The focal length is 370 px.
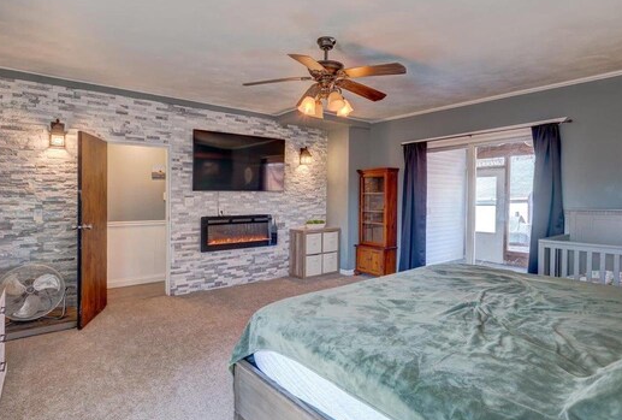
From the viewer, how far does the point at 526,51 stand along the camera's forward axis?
3.08m

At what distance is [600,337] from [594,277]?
2.53 metres

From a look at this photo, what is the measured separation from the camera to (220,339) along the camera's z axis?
11.5 ft

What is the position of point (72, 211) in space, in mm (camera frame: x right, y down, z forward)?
(-2667, 6, 4191)

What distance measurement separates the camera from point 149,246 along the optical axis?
572cm

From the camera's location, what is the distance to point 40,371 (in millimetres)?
2893

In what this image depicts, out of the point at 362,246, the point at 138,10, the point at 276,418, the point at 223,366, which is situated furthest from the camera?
the point at 362,246

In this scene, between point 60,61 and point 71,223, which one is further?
point 71,223

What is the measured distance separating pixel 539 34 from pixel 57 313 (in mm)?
5266

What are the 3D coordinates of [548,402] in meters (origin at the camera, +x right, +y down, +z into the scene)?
(0.72, 0.58, 1.14)

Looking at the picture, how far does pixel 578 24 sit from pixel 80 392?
4361 millimetres

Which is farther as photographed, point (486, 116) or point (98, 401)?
point (486, 116)

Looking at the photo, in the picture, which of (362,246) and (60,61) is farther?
(362,246)

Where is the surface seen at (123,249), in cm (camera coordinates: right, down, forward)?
(-275, 57, 549)

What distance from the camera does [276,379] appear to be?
1.90m

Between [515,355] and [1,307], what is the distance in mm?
3152

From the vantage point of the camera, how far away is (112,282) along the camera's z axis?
5.42 m

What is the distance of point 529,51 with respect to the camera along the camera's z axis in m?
3.08

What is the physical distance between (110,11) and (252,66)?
51.0 inches

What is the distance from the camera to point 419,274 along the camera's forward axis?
284 centimetres

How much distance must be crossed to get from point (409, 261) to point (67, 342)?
169 inches

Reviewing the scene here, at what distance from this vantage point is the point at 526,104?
4.32 meters

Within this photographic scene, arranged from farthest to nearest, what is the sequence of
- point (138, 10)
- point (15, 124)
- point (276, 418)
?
1. point (15, 124)
2. point (138, 10)
3. point (276, 418)
